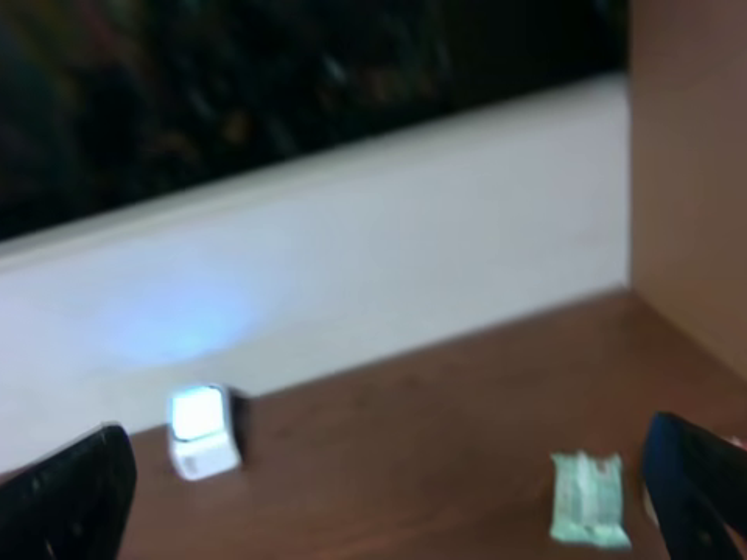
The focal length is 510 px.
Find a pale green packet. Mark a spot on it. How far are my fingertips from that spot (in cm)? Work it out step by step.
Where the fingertips would meet: pixel (378, 463), depth ≈ 9.5 cm
Pale green packet: pixel (587, 523), depth ≈ 59.8 cm
Forward = object depth - fingertip depth = 59.8 - 9.5 = 50.3 cm
Right of the fingertips ≈ 24.8 cm
Down from the fingertips ≈ 25.8 cm
Total distance = √(forward² + right² + down²) = √(50.3² + 24.8² + 25.8²) = 61.7 cm
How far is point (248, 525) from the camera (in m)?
0.722
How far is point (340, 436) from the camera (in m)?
0.835
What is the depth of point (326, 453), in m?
0.807
